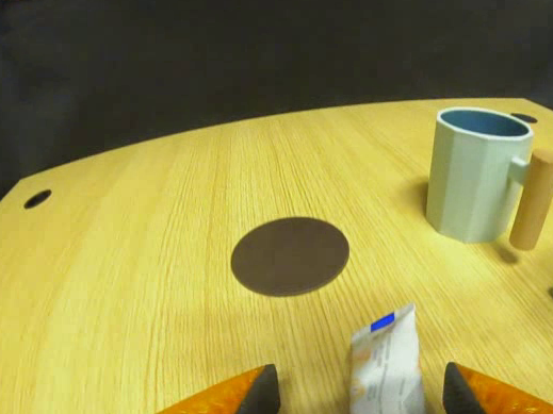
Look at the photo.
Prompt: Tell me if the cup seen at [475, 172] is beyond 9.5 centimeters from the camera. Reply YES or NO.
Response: YES

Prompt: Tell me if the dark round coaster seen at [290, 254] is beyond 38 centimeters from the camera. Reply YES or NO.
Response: NO

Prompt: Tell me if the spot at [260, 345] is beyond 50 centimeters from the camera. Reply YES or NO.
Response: NO

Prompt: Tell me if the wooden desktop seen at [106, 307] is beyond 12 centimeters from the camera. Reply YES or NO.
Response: YES

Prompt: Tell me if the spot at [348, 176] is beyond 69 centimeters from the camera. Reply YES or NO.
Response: NO

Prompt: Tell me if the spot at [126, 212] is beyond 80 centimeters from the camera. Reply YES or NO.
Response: NO

